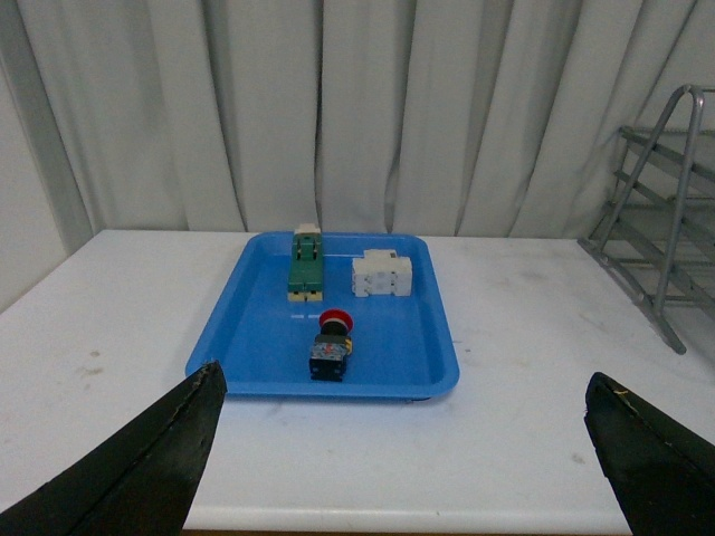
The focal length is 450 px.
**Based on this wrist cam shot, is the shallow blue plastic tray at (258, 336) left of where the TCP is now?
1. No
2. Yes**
2. Yes

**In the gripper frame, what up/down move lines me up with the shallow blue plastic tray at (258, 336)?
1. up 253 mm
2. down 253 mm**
2. down 253 mm

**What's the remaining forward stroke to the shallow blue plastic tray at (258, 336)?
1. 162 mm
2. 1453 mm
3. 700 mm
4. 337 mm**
4. 337 mm

